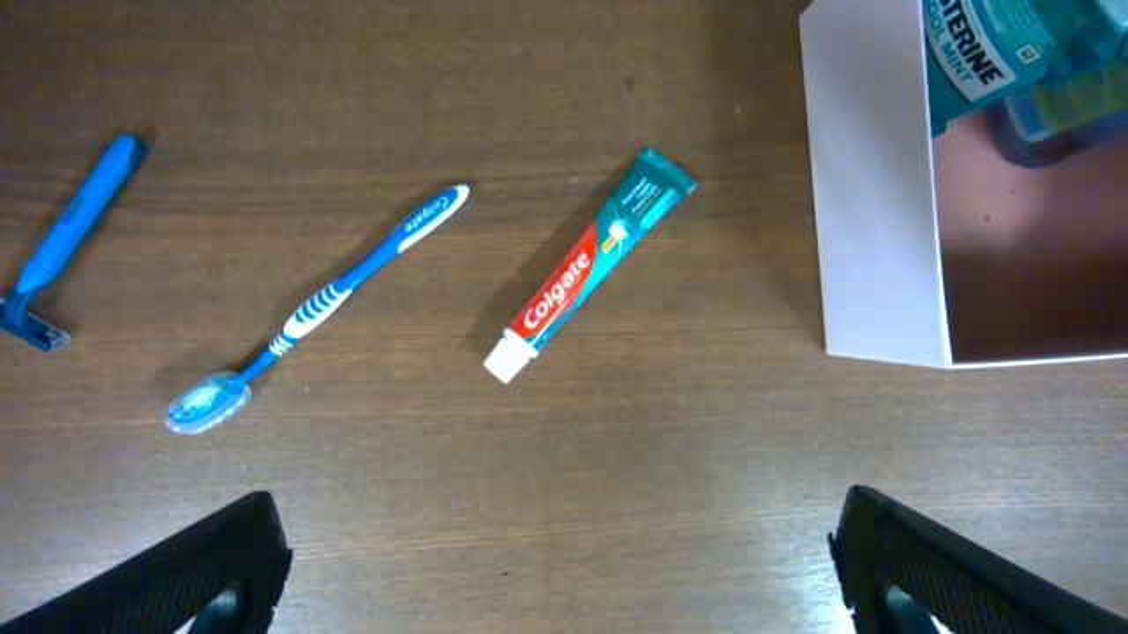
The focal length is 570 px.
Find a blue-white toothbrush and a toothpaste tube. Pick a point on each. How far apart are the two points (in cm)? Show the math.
Blue-white toothbrush: pixel (217, 397), depth ≈ 28.1 cm
Toothpaste tube: pixel (656, 185), depth ≈ 30.0 cm
Gap across the image ≈ 24.5 cm
Depth gap = 30.0 - 28.1 = 1.9 cm
Straight-line distance = √(gap across the image² + depth gap²) = √(24.5² + 1.9²) = 24.6 cm
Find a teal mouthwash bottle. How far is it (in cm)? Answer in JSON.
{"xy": [1009, 44], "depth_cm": 21.3}
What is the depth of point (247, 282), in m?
0.295
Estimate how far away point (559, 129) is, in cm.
30.7
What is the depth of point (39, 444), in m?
0.287
